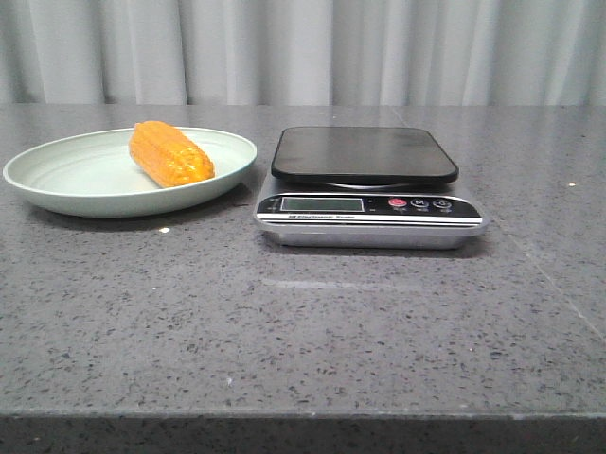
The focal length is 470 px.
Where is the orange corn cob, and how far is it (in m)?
(169, 156), 0.351 m
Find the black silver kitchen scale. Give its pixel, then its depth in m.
(358, 185), 0.324 m
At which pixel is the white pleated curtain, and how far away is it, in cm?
(53, 52), 73.1 cm
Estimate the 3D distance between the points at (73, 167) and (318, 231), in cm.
27.8
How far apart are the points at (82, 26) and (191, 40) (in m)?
0.17
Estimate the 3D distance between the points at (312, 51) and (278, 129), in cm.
16.9
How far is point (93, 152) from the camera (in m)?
0.46
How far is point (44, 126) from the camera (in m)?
0.84
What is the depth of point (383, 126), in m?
0.77
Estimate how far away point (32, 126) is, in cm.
83.9
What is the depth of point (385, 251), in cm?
29.0
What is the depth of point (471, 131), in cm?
77.7
